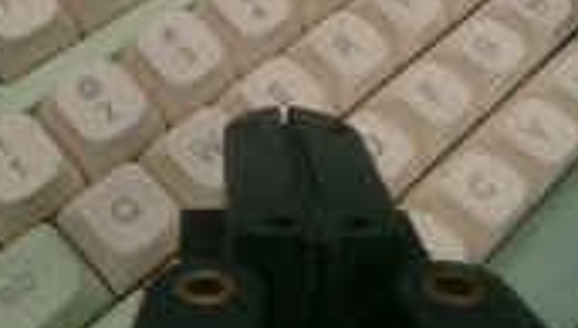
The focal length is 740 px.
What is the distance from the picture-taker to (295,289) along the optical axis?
7.7 cm

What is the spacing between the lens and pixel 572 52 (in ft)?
0.532

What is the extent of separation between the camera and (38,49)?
132 mm

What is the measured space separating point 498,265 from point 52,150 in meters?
0.079

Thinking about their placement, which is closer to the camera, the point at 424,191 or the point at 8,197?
the point at 8,197

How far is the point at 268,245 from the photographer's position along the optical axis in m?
0.076

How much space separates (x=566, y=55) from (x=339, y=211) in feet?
0.334

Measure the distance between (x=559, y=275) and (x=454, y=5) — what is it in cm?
6.2

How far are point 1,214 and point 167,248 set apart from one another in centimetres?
2.8

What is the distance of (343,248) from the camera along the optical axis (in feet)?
0.244

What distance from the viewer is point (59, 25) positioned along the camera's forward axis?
13.4 centimetres

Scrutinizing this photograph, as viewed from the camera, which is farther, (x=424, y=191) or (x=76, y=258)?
(x=424, y=191)

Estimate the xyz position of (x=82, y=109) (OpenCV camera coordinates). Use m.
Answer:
(-0.036, -0.009, 0.125)

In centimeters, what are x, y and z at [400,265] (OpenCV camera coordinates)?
(1.1, 1.0, 7.6)

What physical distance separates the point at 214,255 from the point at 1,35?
0.233 ft

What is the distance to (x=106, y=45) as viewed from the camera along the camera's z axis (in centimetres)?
13.9

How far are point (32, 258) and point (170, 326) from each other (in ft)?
0.185

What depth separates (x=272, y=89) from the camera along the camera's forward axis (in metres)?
0.139

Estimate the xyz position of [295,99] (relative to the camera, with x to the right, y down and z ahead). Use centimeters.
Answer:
(0.1, -1.2, 14.0)

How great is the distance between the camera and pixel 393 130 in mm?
139
